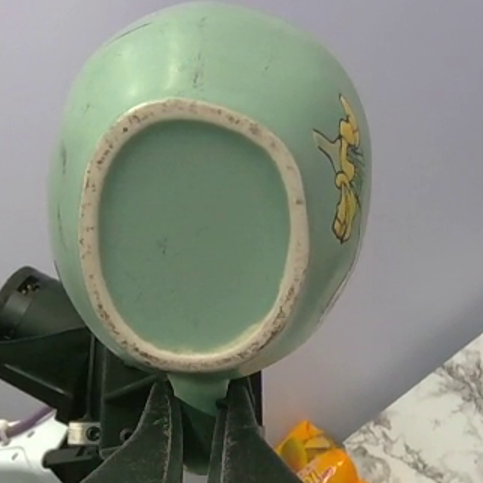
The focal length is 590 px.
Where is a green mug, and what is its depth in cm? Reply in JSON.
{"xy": [213, 161], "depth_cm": 9.8}
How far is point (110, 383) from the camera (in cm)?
24.3
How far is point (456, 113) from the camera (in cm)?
77.4
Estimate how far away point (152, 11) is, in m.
0.65
